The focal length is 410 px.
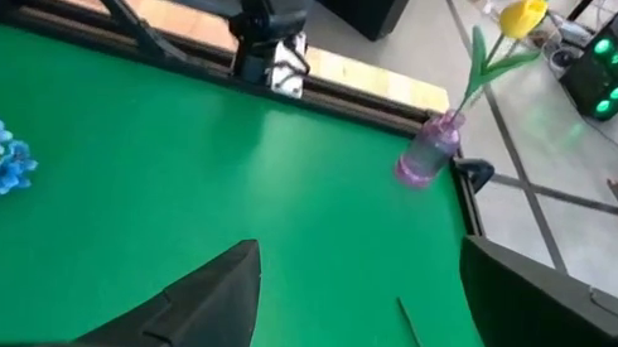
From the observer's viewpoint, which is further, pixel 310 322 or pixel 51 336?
pixel 310 322

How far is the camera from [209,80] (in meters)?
0.651

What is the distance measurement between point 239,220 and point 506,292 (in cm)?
44.9

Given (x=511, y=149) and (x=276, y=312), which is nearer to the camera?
(x=276, y=312)

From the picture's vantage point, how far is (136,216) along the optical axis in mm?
472

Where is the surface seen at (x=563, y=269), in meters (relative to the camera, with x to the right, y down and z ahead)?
(1.199, 0.452, 1.879)

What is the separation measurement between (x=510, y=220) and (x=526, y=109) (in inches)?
44.93

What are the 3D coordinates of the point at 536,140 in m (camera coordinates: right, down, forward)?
(1.430, -0.205, 2.544)

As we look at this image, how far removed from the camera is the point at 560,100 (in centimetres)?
301.0

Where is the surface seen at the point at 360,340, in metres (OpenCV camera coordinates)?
(0.059, 0.191, 0.461)

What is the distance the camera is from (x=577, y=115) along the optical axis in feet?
9.662

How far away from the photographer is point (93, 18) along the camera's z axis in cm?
63.3

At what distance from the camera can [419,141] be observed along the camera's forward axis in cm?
61.5

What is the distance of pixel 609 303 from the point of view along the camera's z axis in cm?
6.7

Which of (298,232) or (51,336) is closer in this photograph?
(51,336)

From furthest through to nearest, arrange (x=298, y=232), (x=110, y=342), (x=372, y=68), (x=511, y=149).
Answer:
(x=511, y=149), (x=372, y=68), (x=298, y=232), (x=110, y=342)

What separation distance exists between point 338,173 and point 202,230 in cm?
22.7

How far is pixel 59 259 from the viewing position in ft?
1.361

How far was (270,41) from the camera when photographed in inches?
23.37

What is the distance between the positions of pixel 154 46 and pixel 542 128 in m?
2.721

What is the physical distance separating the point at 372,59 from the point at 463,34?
112.3 cm

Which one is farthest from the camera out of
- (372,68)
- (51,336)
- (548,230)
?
(548,230)

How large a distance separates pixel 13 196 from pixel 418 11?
3.230 m
